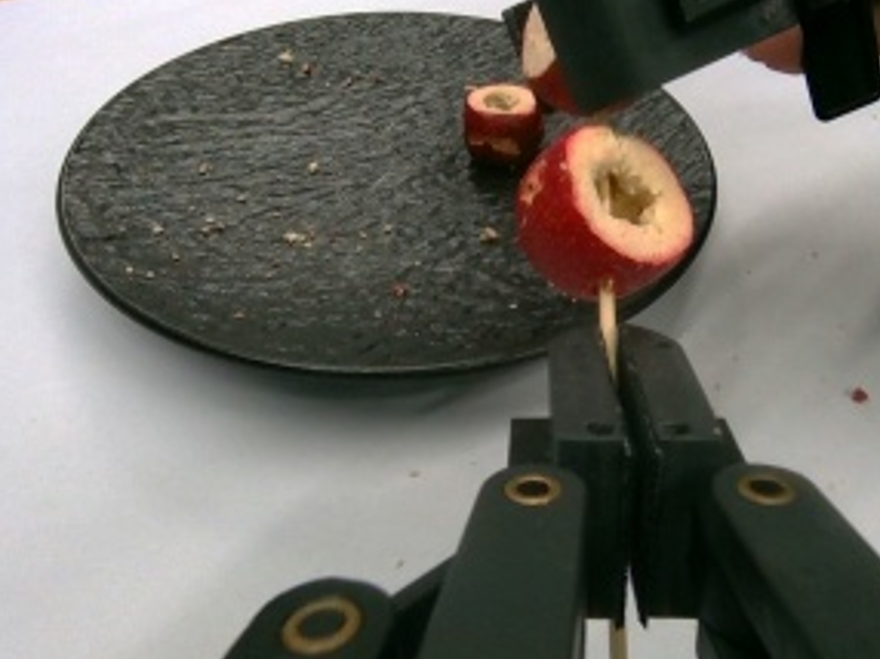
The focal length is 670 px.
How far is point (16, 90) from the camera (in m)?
0.271
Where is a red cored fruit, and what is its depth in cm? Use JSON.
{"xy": [503, 112], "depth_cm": 23.1}
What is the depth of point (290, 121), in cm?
24.7
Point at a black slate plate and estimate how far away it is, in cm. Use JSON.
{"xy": [275, 198], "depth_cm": 21.8}
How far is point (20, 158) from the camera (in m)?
0.242
